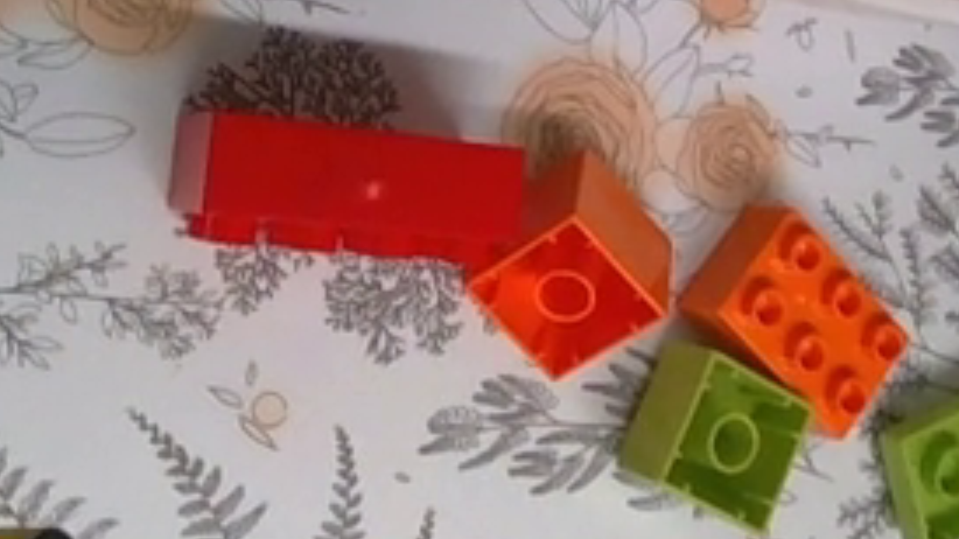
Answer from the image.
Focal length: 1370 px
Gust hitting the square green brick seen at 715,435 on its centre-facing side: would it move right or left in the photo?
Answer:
right
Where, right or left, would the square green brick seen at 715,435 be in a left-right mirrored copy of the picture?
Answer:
left
